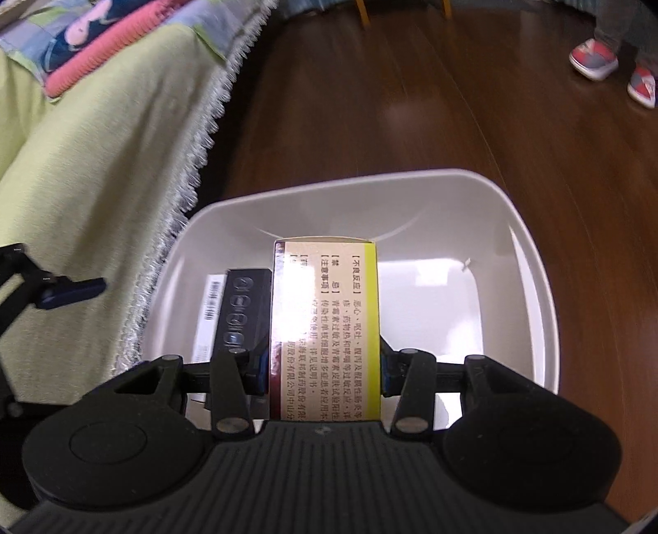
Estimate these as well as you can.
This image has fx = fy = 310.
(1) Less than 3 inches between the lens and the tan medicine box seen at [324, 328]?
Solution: no
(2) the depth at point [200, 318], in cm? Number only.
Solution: 25
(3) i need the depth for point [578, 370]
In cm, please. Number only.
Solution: 31
